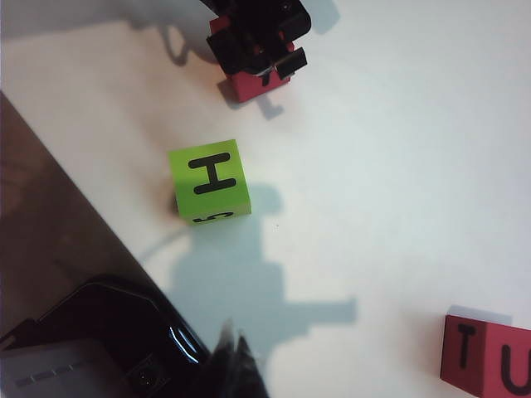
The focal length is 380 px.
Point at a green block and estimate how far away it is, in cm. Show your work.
Location: (209, 178)
Endpoints: (175, 189), (244, 176)
Span in the image = sqrt((244 - 175)^2 + (189 - 176)^2) = 70 px
Actual span ≈ 5.0 cm
Distance = focal length * actual span / span in the image = 380 * 5.0 / 70 = 27.1 cm
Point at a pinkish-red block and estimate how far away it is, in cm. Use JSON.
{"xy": [247, 86], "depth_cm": 31.8}
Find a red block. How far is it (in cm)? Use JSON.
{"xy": [485, 354], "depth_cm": 25.3}
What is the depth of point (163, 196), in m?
0.317
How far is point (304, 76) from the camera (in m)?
0.346
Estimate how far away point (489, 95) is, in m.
0.351
